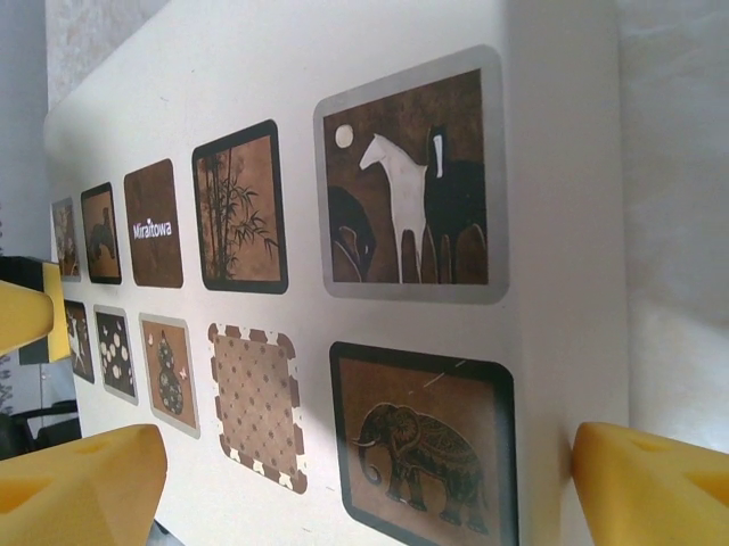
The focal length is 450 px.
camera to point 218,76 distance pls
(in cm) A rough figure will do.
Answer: 12cm.
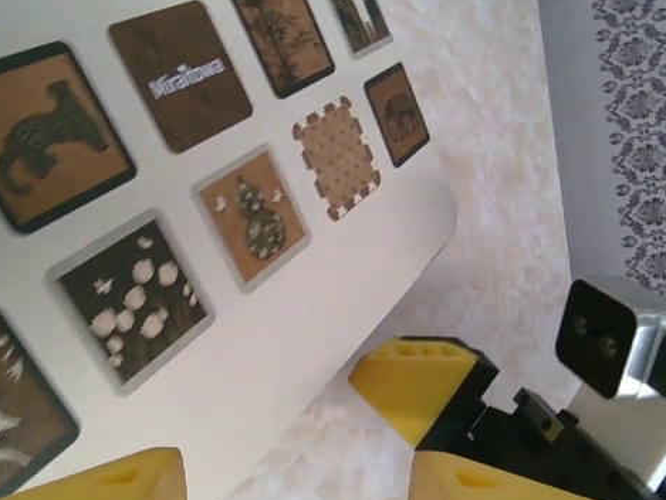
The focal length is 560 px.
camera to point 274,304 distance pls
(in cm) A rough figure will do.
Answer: 19cm.
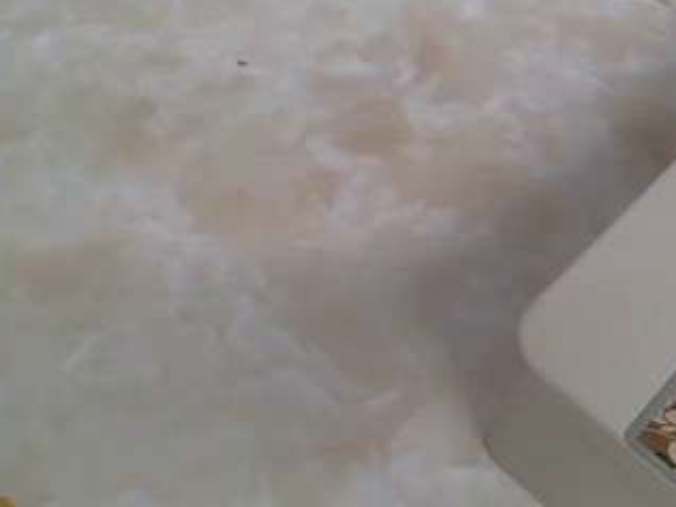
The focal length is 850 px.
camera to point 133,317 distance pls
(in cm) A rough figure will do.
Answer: 34cm.
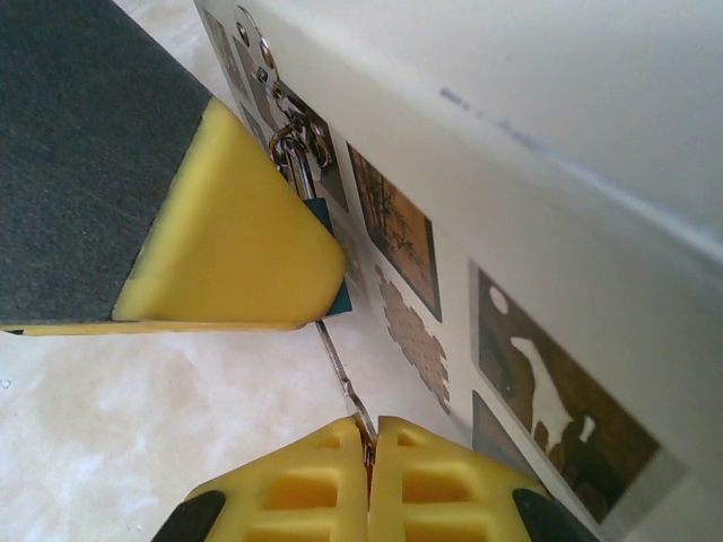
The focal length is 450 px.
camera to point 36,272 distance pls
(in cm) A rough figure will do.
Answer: 6cm.
